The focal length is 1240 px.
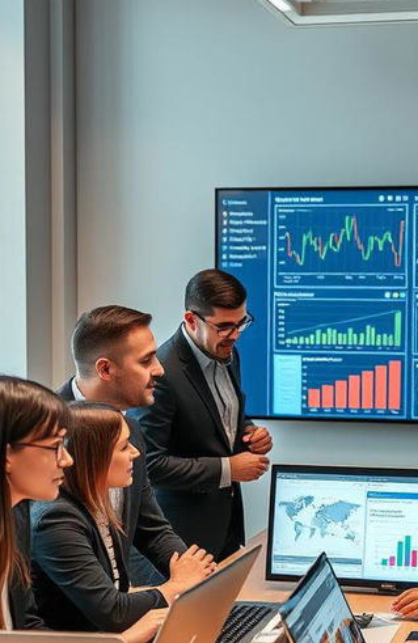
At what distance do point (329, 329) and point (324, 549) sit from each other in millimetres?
2251

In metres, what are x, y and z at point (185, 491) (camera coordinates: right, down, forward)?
(-0.07, 0.51, 3.69)

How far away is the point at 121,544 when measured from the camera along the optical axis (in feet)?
8.79

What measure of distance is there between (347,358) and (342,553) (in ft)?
7.27

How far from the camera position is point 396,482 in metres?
2.85

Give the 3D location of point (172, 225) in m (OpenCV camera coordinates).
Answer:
(-0.16, -0.42, 5.41)

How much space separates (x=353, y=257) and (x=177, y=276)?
81 centimetres

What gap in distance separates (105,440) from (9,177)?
2.94 meters

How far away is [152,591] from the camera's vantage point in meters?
2.55

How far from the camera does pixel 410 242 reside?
16.4 ft

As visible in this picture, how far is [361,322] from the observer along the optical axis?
16.6 feet

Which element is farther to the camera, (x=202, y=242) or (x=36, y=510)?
(x=202, y=242)

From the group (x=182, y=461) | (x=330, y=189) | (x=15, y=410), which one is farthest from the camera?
(x=330, y=189)

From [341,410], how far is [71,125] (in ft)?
5.70

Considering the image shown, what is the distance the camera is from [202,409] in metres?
3.77

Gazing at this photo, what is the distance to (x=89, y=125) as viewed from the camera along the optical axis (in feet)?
18.1

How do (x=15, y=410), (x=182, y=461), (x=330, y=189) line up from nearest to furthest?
(x=15, y=410) < (x=182, y=461) < (x=330, y=189)

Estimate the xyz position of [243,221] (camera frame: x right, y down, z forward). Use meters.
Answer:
(0.14, -0.42, 5.20)

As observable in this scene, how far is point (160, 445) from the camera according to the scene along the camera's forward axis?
3.66 metres

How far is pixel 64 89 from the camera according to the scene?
5.40m

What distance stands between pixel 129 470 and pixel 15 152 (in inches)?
115

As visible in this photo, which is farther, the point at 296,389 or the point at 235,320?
the point at 296,389
